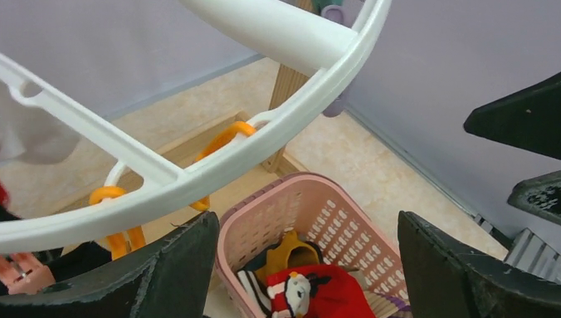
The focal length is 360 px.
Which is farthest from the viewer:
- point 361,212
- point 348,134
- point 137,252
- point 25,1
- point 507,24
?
point 348,134

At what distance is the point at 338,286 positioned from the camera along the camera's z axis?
43.5cm

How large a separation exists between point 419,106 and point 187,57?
51.3 centimetres

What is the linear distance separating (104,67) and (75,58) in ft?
0.167

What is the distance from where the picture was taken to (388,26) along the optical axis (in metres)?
0.742

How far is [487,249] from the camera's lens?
2.198ft

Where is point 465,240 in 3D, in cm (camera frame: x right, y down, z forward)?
(36.6, 16.1, 67.6)

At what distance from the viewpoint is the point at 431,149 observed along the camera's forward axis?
79.9 centimetres

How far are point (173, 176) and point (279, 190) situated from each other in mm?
335

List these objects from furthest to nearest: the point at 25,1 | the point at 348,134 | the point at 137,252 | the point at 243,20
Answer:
1. the point at 348,134
2. the point at 25,1
3. the point at 243,20
4. the point at 137,252

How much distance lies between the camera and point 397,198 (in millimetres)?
714

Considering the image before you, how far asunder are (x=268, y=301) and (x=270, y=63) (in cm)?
60.2

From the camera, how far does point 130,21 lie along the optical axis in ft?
2.137

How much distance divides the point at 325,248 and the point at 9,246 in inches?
18.46

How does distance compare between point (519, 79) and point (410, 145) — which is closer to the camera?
point (519, 79)

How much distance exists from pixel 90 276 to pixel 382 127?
2.744 ft

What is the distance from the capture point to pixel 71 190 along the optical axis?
2.002 ft

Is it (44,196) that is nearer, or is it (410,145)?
(44,196)

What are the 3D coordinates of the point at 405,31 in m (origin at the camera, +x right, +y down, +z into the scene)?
(0.254, -0.257, 0.720)

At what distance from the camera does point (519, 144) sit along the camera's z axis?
192 millimetres

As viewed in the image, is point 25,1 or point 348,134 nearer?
point 25,1

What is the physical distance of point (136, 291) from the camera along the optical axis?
3.18 inches

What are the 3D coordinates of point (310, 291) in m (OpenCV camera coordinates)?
(0.041, 0.176, 0.467)
